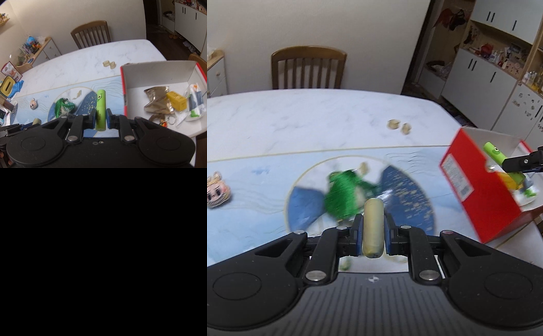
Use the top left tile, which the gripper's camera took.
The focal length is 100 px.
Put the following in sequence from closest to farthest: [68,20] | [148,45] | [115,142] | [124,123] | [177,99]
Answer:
[115,142] → [124,123] → [177,99] → [148,45] → [68,20]

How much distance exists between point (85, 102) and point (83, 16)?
1.083 metres

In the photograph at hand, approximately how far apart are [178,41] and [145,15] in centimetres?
116.4

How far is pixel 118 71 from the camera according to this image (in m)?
0.399

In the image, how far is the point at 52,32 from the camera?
1011 mm

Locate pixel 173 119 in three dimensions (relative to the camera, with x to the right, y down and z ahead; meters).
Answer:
(0.221, 0.098, 0.224)

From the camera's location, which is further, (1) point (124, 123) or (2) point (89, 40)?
(2) point (89, 40)

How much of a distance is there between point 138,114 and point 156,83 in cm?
13.0

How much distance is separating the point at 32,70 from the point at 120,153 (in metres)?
0.913

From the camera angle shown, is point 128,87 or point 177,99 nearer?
point 177,99

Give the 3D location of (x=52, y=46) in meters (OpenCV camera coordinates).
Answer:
(-0.670, -0.575, 1.113)

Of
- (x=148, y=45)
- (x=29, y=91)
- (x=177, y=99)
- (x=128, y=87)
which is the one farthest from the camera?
(x=29, y=91)

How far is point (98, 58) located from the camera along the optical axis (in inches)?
19.17

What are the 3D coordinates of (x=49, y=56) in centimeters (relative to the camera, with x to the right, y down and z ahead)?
(-64.9, -39.2, 102.8)

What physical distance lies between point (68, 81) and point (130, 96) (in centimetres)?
29.6

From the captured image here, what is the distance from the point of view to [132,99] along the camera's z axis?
1.012ft

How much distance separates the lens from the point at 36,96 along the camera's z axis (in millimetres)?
462

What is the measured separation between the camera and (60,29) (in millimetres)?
1005

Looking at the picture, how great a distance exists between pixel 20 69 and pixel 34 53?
277 mm

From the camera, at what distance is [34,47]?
91.8 centimetres

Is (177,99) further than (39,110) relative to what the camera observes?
No

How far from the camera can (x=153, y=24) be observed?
2094mm

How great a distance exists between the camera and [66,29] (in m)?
1.020
